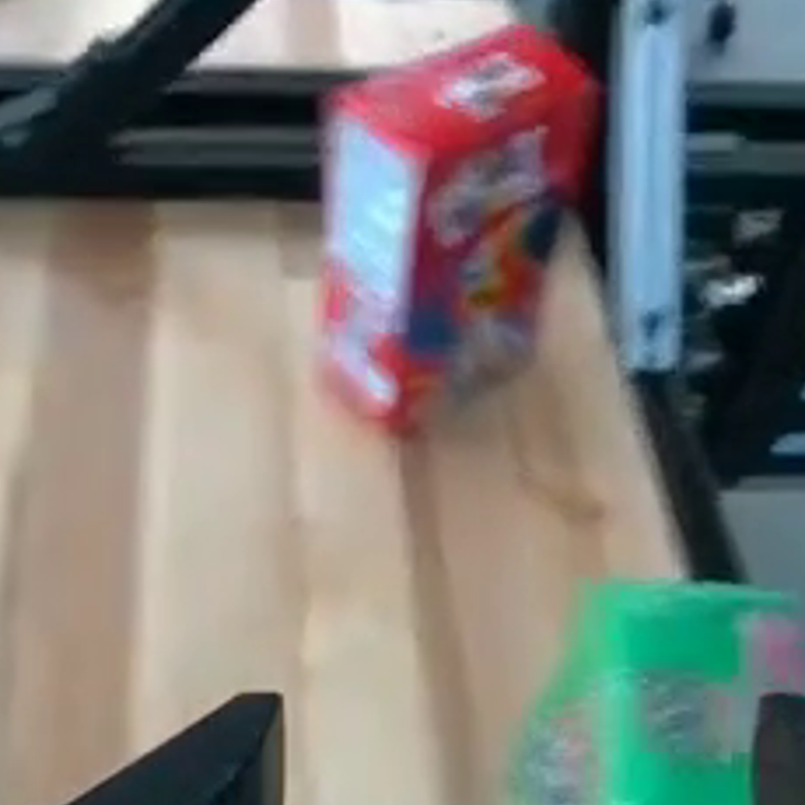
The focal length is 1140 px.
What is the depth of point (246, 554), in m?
0.38
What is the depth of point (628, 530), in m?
0.41
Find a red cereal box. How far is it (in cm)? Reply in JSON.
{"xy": [460, 134], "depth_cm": 33.3}
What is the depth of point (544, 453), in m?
0.42
